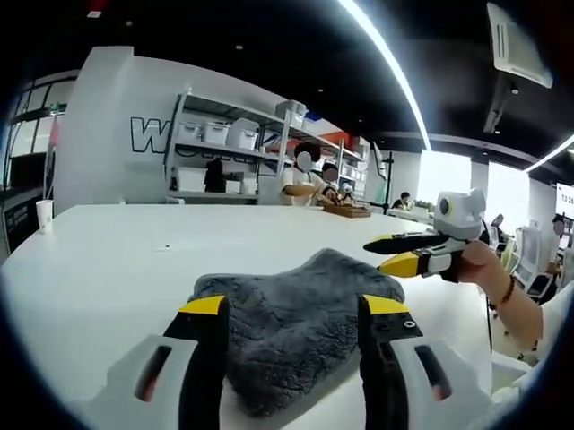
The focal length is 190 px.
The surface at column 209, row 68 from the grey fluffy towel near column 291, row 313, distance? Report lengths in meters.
3.28
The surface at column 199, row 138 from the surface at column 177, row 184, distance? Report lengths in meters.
0.61
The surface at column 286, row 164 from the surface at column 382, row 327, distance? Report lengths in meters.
3.07
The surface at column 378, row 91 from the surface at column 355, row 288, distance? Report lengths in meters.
3.69
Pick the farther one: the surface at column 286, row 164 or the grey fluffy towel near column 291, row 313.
surface at column 286, row 164
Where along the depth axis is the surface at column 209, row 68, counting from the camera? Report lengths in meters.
2.08
